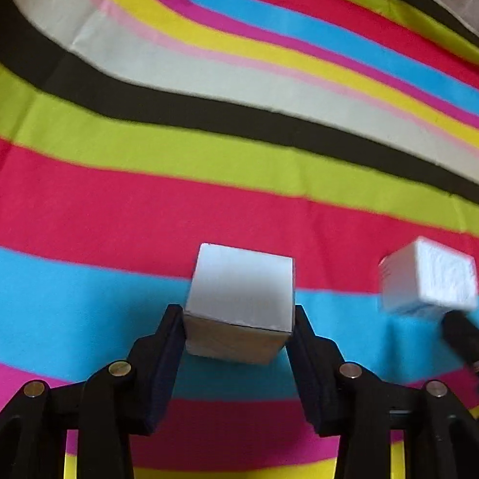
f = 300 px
1. Should the striped cloth near (92, 199) go down or up in the frame in order to reach the carton near (427, 280)?
Down.
2. Against the striped cloth near (92, 199), is the plain white box near (240, 300) down or up in the picture?
Down.
3. Is the plain white box near (240, 300) closer to the camera or farther from it than the striped cloth near (92, 199)?
Closer.
